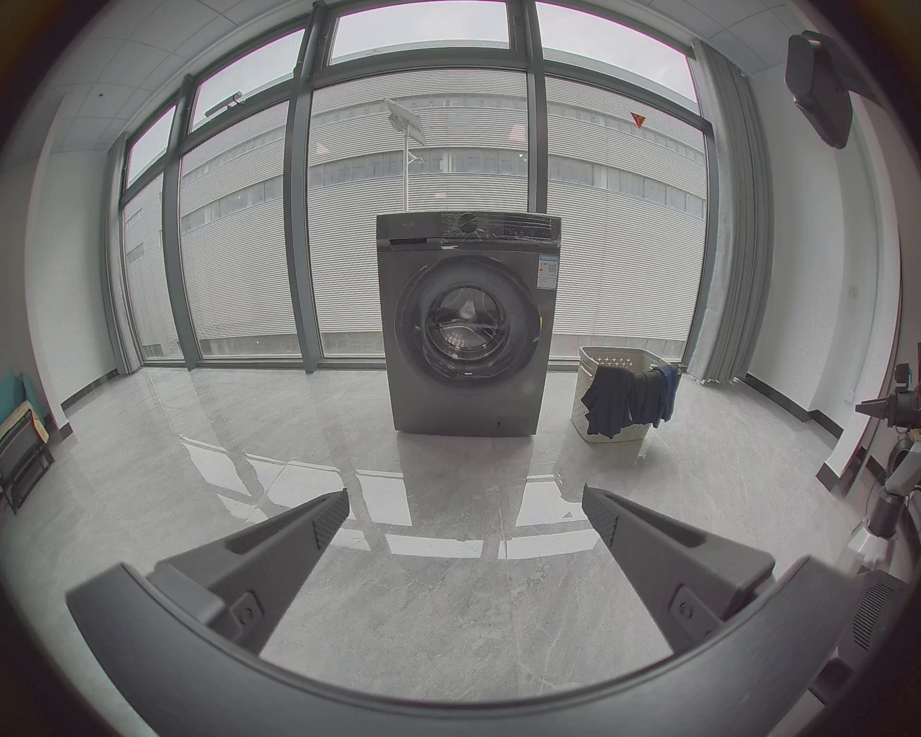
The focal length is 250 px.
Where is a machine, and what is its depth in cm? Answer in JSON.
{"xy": [468, 282], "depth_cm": 77.3}
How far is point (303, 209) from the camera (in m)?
1.276
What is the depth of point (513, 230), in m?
0.690
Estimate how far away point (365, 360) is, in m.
1.676
